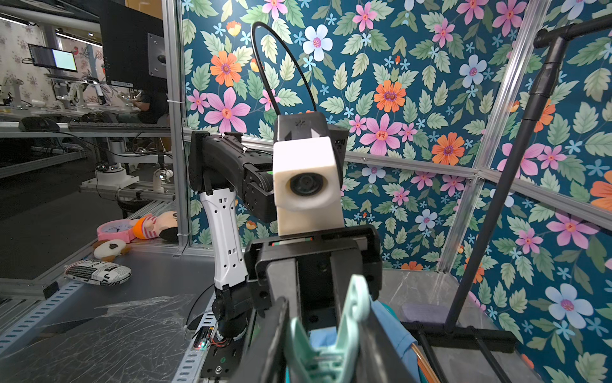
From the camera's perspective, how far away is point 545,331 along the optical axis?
0.54 meters

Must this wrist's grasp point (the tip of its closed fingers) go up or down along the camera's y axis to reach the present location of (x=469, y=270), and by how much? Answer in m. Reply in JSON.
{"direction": "down", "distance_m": 0.128}

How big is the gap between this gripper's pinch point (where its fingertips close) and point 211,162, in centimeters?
37.6

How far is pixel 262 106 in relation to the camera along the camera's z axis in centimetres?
66.5

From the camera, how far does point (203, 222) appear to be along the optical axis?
30.40 inches

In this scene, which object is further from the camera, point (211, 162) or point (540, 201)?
point (540, 201)

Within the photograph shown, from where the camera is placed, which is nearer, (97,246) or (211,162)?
(211,162)

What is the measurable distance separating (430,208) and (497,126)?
0.33 meters

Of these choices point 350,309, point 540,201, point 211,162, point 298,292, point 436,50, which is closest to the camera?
point 350,309

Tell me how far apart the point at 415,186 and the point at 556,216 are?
1.162 feet

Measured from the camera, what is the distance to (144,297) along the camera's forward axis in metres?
0.58

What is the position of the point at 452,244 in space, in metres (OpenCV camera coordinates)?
(0.535, 0.212, 0.845)

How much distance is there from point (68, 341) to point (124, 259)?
26.6 centimetres

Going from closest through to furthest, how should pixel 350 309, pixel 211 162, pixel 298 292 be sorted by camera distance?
1. pixel 350 309
2. pixel 298 292
3. pixel 211 162

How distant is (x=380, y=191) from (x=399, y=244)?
0.23 m

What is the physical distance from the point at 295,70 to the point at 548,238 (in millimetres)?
807

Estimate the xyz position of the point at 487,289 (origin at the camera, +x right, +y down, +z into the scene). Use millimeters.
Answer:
(568, 317, 711)

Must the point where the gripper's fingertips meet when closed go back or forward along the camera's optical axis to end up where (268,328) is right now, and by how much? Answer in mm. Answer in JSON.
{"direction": "back", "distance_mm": 18}

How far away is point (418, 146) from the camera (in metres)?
0.74

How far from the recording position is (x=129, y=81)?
26.74 inches

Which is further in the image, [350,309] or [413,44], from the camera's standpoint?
[413,44]

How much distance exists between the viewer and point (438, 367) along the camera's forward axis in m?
0.51

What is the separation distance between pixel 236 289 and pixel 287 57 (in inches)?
23.38

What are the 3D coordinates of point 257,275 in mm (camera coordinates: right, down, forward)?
(-39, 55, 143)

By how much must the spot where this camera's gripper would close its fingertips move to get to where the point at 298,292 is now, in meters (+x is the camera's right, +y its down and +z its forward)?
(-0.011, 0.008, 0.032)

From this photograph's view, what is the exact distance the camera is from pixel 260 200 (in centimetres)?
26.9

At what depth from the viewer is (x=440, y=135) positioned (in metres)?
0.73
